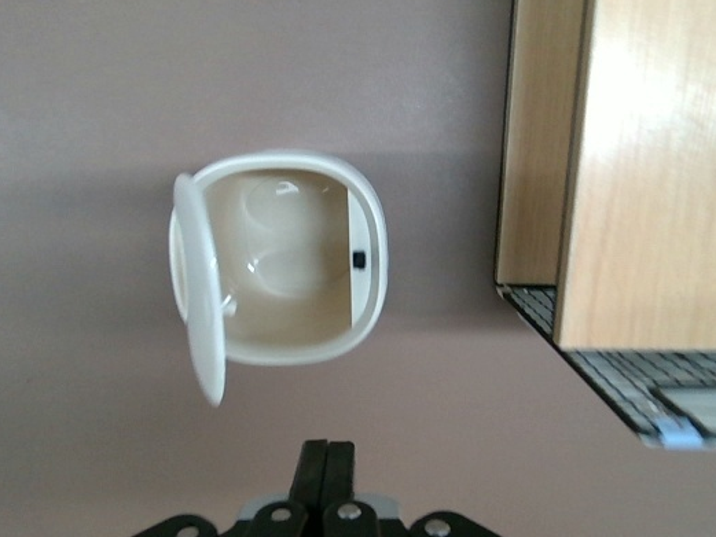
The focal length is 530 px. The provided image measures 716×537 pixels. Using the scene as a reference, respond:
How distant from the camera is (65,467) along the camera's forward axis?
20.10 inches

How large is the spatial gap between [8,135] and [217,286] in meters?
0.307

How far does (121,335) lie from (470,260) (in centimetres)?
32.1

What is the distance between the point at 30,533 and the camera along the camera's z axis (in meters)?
0.527

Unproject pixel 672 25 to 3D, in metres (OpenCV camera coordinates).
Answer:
(0.161, -0.125, 0.267)

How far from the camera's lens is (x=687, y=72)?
272mm

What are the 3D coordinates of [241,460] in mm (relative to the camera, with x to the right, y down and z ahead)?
(-112, 186, 509)

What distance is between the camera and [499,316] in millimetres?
477

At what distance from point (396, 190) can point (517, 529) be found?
0.363 meters

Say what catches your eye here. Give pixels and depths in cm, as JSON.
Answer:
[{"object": "trash can", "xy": [286, 268], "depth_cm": 46.1}]

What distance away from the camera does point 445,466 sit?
0.510 metres

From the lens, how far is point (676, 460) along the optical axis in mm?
510

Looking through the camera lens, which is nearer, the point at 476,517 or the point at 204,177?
the point at 204,177

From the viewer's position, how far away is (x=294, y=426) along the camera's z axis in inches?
19.71

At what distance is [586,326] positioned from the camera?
304 mm

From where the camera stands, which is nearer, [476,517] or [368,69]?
[368,69]

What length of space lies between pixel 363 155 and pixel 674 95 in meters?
0.235

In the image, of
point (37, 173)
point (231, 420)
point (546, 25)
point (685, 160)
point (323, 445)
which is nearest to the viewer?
point (323, 445)
